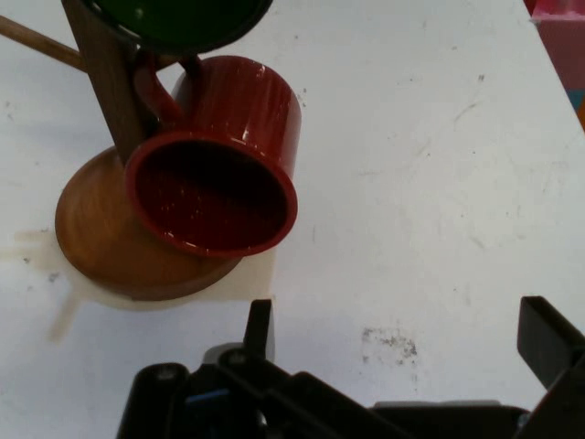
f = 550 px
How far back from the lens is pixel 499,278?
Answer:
37.9 centimetres
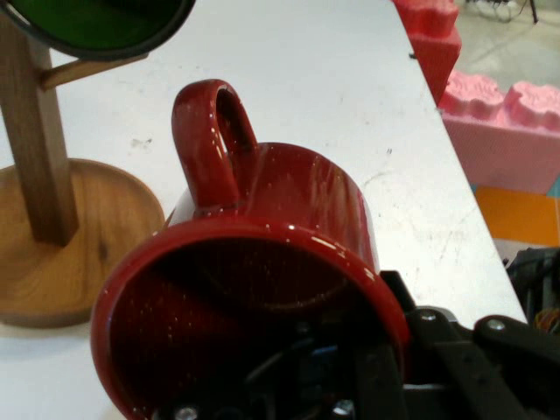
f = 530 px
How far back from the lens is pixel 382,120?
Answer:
56.4 centimetres
